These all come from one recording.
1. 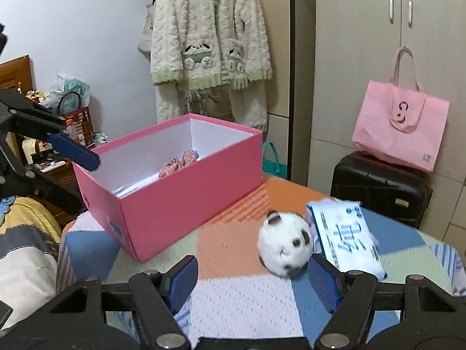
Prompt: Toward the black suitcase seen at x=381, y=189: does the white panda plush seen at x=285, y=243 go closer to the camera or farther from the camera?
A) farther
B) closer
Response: A) farther

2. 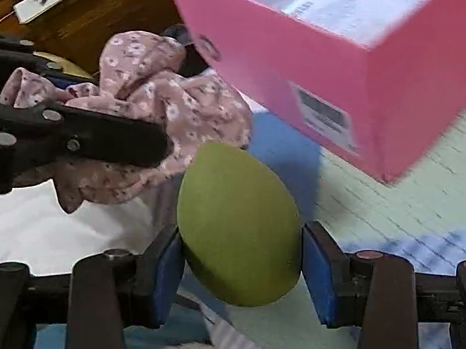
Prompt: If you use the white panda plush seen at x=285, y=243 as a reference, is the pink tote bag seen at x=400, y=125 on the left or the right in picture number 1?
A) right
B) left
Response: A) right

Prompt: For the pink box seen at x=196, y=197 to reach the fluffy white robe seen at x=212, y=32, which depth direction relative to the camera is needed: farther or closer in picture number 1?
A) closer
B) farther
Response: B) farther

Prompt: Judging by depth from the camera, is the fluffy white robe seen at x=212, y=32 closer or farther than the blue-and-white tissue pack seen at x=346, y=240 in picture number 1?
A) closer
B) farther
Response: B) farther

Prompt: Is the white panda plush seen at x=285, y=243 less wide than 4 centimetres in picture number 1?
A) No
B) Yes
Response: A) No

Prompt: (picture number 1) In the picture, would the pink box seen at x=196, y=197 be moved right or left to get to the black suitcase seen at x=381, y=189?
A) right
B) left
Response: A) right

